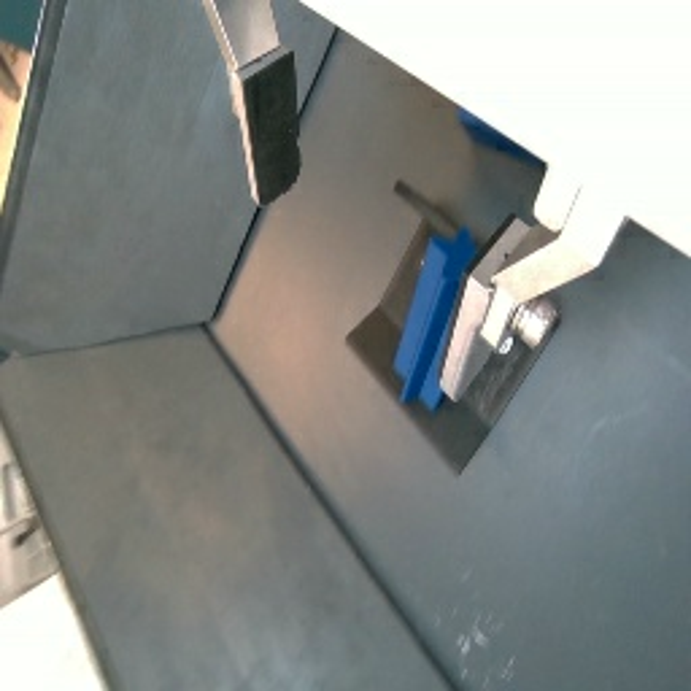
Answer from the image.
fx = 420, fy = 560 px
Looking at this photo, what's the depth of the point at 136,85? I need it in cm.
Approximately 37.9 centimeters

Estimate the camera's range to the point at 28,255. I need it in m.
Approximately 0.427 meters

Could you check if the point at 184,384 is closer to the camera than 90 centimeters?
Yep

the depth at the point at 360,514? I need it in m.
Approximately 0.389 meters

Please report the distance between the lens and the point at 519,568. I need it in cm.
Approximately 31.9 centimeters

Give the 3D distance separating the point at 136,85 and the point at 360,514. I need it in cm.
Approximately 35.8 centimeters

